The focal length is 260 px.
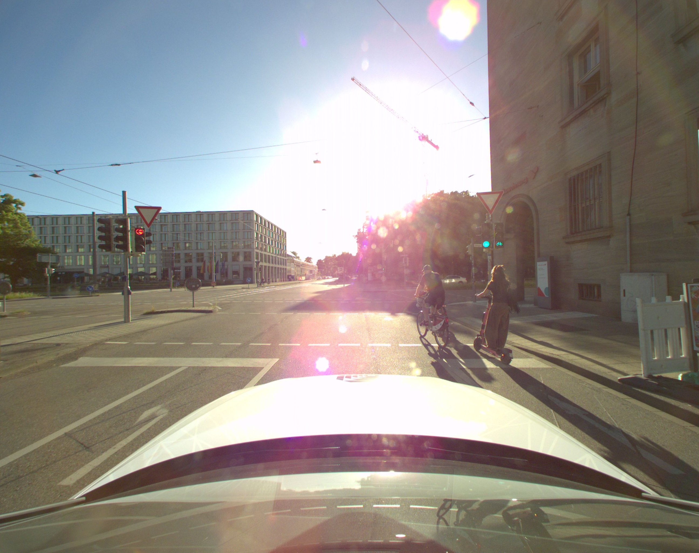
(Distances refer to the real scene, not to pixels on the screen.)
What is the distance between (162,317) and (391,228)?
44134 mm

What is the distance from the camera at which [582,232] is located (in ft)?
29.0

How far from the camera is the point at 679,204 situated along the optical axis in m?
6.00

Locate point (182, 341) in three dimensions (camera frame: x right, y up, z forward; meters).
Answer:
(-4.24, -1.61, 6.45)

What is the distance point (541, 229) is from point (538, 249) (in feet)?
2.71

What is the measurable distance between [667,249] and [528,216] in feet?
25.3

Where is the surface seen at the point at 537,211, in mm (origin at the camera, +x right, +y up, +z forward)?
(7533, 2596, 10765)

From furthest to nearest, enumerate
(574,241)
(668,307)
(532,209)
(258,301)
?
(258,301)
(532,209)
(574,241)
(668,307)

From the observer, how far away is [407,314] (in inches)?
422

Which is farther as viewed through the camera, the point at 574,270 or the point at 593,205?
the point at 574,270

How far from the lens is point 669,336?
3481mm

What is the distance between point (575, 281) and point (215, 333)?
38.1ft

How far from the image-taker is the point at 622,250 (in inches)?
289

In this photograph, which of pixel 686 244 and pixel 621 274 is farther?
pixel 621 274

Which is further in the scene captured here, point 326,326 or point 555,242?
point 555,242

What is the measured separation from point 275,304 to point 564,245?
44.0 feet

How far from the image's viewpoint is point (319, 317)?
1019 centimetres

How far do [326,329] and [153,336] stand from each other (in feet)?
15.1

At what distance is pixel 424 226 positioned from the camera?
4217 centimetres

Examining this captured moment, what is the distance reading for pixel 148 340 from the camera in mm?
6475

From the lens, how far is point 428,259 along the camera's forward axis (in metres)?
43.3

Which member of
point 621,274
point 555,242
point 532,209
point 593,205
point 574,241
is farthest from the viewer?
point 532,209

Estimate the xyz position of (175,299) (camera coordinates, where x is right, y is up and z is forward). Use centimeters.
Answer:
(-1355, -186, 1983)
